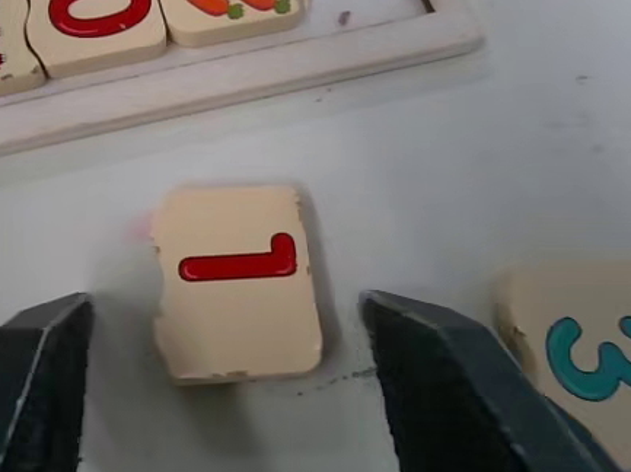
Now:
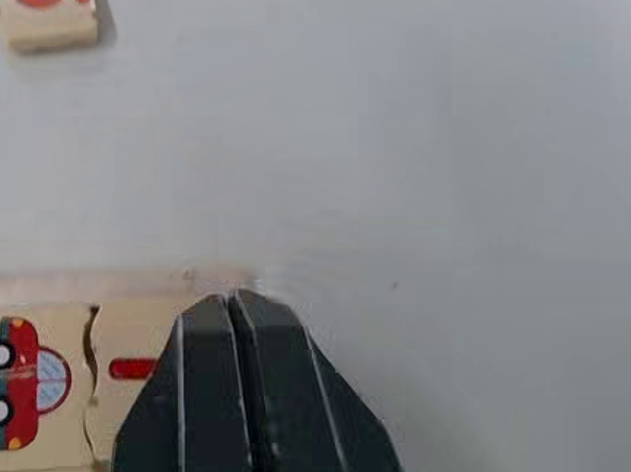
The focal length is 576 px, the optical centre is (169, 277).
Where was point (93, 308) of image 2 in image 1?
out of view
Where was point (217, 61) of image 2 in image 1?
out of view
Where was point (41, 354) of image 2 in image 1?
out of view
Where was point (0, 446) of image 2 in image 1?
out of view
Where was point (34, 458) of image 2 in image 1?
out of view
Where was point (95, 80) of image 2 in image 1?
out of view
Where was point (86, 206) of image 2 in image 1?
out of view
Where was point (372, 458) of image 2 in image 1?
on the gripper
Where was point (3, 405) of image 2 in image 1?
out of view
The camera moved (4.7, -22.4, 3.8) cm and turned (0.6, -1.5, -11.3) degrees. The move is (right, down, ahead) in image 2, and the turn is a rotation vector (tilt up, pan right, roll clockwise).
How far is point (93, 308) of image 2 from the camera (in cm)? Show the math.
In image 1: out of view, so can't triangulate
Depth by eye ~ 13.5 cm
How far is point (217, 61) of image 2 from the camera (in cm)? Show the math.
In image 1: out of view, so can't triangulate
Depth by eye ~ 15.7 cm
